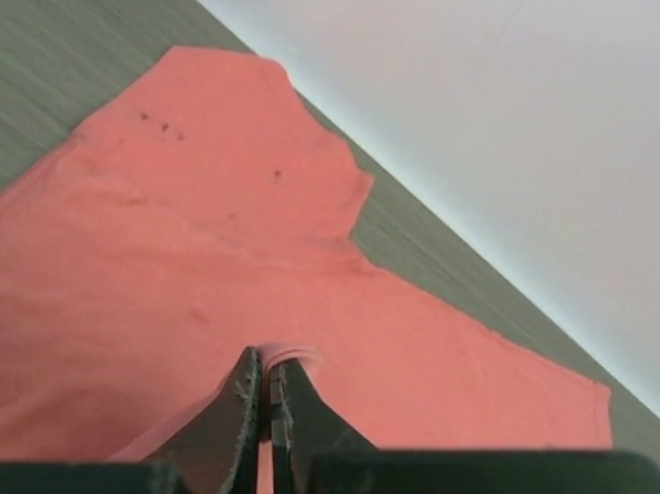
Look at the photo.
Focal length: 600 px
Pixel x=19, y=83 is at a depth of 35.8 cm.
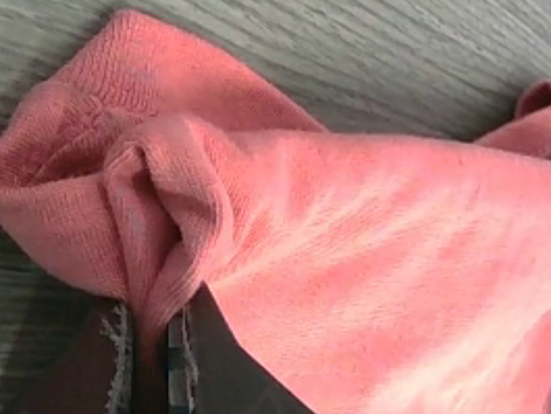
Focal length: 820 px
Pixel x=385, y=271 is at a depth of 19.4 cm.
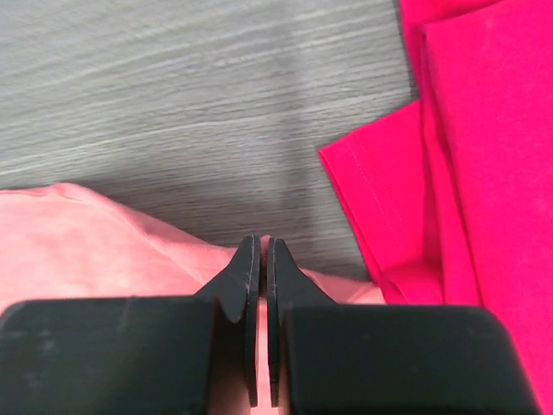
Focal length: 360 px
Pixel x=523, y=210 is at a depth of 15.1 cm.
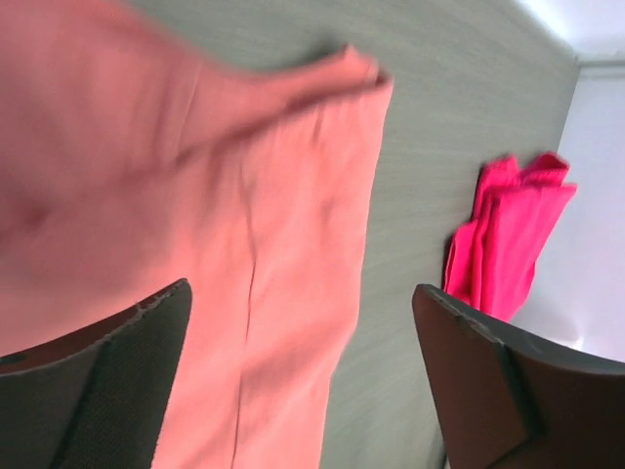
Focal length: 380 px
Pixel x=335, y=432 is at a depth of 32.9 cm.
